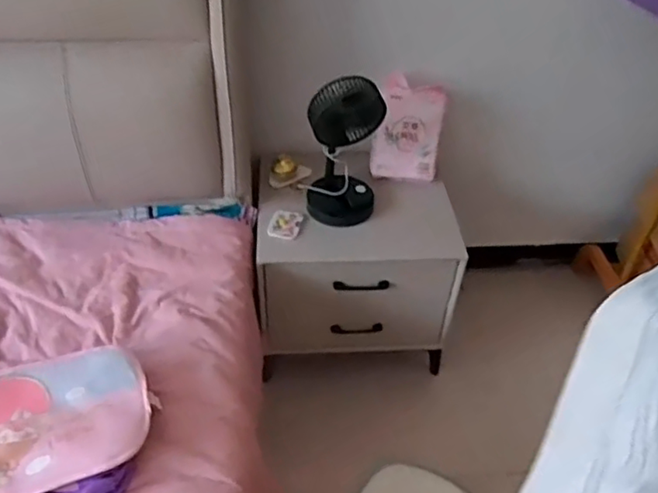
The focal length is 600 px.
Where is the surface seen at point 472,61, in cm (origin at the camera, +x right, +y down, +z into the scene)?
(46.7, -60.3, 196.4)

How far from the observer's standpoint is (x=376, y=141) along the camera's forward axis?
4.791 ft

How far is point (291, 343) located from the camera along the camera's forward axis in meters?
1.438

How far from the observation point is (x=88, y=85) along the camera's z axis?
47.10 inches

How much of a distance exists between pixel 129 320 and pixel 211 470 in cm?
35.7

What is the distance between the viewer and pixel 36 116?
3.964ft

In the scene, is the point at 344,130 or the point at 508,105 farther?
the point at 508,105

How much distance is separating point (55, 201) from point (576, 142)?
154.1cm

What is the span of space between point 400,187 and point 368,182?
80 mm

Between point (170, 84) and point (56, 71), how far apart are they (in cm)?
22.4

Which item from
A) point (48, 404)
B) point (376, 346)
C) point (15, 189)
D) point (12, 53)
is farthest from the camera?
point (376, 346)

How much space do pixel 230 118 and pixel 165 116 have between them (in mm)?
170

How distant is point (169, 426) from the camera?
3.278ft

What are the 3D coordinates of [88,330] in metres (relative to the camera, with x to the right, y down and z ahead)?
(-0.458, 0.161, 1.150)

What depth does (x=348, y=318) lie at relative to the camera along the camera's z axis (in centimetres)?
144.2

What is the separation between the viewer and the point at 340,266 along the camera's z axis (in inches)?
53.21

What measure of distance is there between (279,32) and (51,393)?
3.944 ft

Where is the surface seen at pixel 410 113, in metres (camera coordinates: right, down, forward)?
(0.194, -0.315, 1.427)

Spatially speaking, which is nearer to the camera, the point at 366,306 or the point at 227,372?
the point at 227,372

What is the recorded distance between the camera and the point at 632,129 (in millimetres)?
1784

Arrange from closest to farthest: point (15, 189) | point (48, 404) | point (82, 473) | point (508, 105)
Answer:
point (82, 473) < point (48, 404) < point (15, 189) < point (508, 105)

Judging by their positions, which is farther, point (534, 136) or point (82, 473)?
point (534, 136)

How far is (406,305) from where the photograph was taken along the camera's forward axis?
4.691ft
